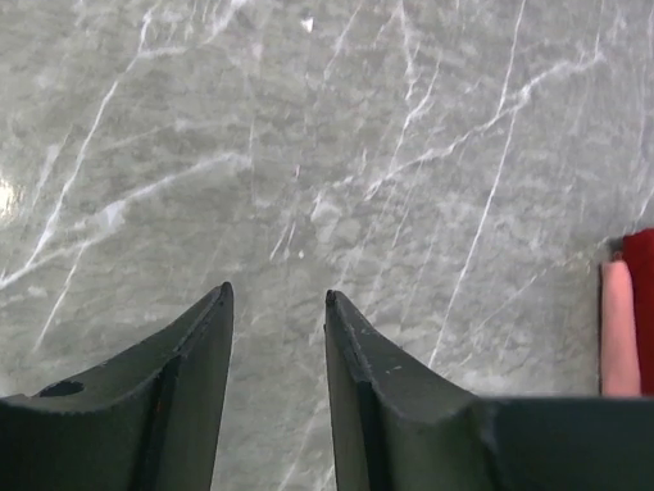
The camera's distance to the point at (146, 110) comes out to 282 millimetres.
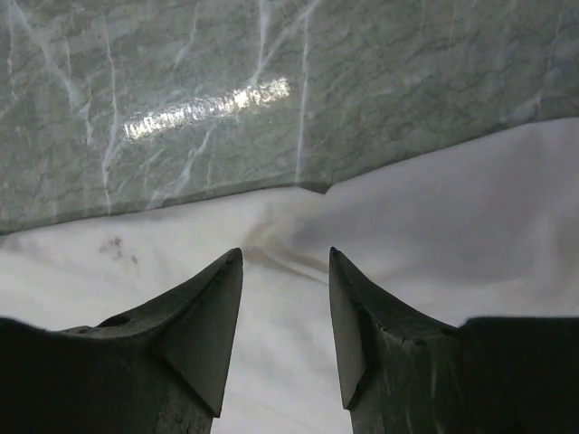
The camera's distance to the point at (315, 199) comes out to 178 millimetres.
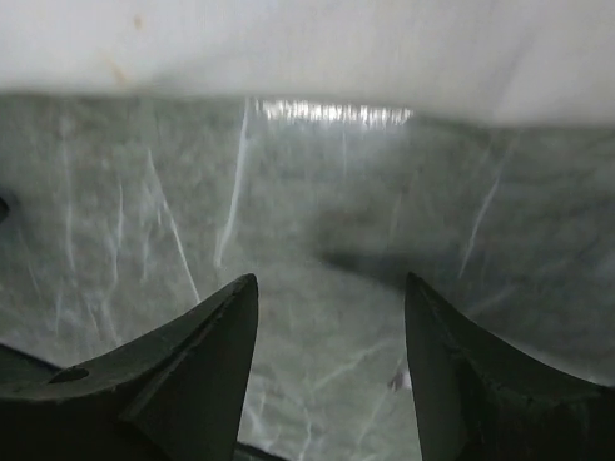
The camera's distance to the point at (159, 160) comes out to 180 millimetres.
